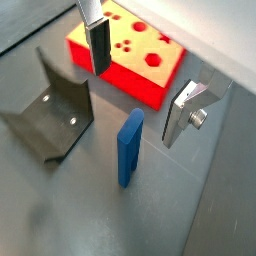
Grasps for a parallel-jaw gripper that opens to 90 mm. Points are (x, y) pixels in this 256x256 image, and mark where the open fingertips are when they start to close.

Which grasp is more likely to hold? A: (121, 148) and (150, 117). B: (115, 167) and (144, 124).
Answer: B

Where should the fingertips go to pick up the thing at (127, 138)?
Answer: [[111, 129], [149, 164]]

